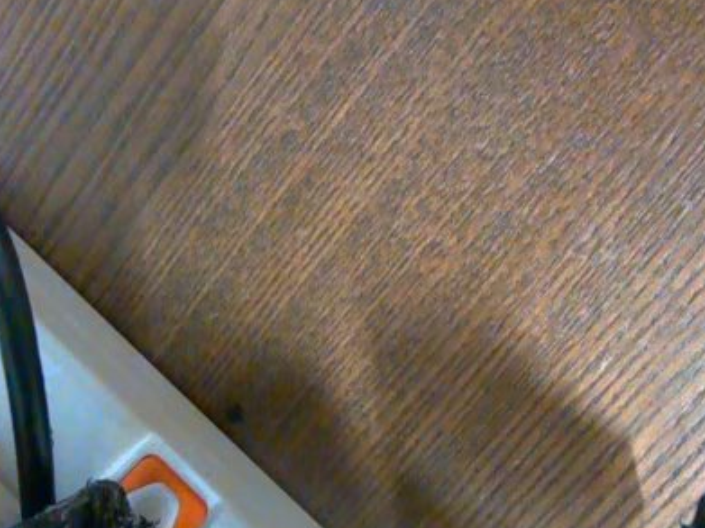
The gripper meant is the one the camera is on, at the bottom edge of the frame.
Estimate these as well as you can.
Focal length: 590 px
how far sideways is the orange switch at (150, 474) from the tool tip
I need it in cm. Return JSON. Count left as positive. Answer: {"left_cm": 4.7}
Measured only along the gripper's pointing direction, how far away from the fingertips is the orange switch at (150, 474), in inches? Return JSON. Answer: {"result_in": 0.4}
